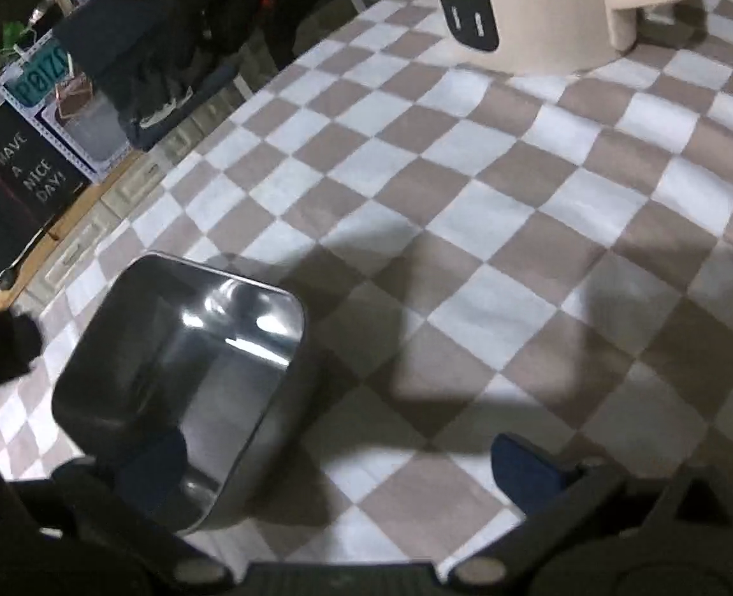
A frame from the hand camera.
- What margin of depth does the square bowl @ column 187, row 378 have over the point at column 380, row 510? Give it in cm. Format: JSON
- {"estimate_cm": 6.8}
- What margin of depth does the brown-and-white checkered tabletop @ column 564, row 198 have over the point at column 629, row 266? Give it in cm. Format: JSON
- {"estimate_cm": 2.9}
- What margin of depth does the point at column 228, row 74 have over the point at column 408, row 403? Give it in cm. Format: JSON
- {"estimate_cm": 106.4}
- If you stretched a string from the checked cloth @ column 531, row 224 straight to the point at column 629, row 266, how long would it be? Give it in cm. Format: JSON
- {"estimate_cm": 4.9}
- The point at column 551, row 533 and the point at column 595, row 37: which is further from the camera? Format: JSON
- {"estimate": "point at column 595, row 37"}
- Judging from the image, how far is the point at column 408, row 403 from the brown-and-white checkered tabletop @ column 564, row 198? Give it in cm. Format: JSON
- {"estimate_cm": 11.9}
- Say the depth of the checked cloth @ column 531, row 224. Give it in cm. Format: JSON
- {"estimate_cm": 20.4}
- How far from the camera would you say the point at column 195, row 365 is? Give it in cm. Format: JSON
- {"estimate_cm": 23.3}
